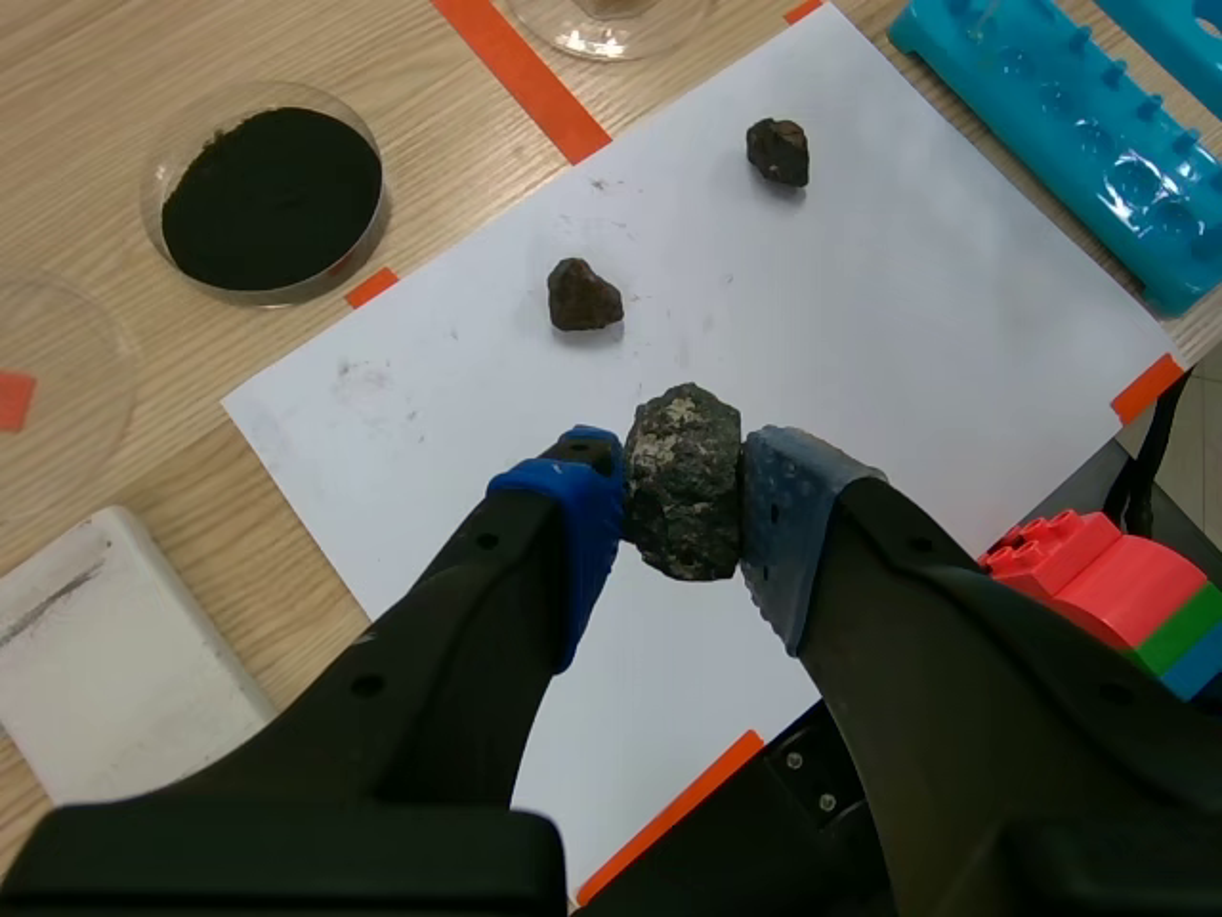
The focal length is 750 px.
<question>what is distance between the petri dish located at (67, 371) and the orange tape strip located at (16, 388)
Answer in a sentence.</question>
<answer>The estimated distance from the orange tape strip located at (16, 388) to the petri dish located at (67, 371) is 0.018 m.</answer>
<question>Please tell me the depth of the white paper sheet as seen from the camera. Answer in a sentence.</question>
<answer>The white paper sheet lies at roughly 0.292 m from the camera.</answer>
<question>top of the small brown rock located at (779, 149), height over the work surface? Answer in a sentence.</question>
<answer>Measured up from the work surface, the highest point of the small brown rock located at (779, 149) is at 0.018 m.</answer>
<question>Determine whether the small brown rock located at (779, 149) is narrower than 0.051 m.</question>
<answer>yep</answer>
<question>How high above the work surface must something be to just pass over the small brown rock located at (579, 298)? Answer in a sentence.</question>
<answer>The top of the small brown rock located at (579, 298) is 0.018 m above the work surface.</answer>
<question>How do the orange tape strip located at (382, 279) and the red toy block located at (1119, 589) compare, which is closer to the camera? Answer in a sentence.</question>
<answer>Comparing the orange tape strip located at (382, 279) with the red toy block located at (1119, 589), the nearer to the camera is the red toy block.</answer>
